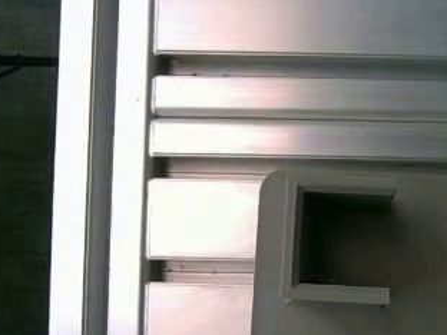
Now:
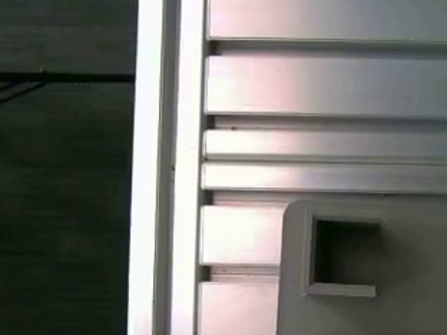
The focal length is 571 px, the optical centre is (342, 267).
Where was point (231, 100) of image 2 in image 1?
[189, 37]
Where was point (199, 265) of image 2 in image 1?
[147, 259]
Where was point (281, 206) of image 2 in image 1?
[257, 179]
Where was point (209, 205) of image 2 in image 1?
[160, 178]
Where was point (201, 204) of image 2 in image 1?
[149, 176]
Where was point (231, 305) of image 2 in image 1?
[189, 314]
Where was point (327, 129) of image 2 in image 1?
[317, 75]
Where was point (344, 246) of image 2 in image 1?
[343, 233]
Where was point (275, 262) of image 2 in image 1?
[249, 255]
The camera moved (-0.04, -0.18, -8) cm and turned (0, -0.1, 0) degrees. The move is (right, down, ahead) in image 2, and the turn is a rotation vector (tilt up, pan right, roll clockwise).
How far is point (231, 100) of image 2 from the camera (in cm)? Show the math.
Match in image 1: (189, 37)
Lens distortion: small
With the camera's turn undone = (189, 37) rotated by (0, 0.1, 0) degrees = (190, 37)
Disparity in y = 37 - 100 = -63 px
Pixels from centre = 37 - 267 = -230 px
Depth = (focal length · move down - pixels from centre · move ahead) / disparity = (571 · (-0.18) - (-230) · (-8)) / (-63) = (-102.78 - 1840) / (-63) = -1942.78 / (-63) = 30.8 cm
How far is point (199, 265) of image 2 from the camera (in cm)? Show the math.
Match in image 1: (147, 259)
Lens distortion: small
With the camera's turn undone = (147, 259) rotated by (0, 0.1, 0) degrees = (148, 259)
Disparity in x = 148 - 199 = -51 px
Pixels from centre = 148 - 342 = -194 px
Depth = (focal length · move right - pixels from centre · move ahead) / disparity = (571 · (-0.04) - (-194) · (-8)) / (-51) = (-22.84 - 1552) / (-51) = -1574.84 / (-51) = 30.9 cm
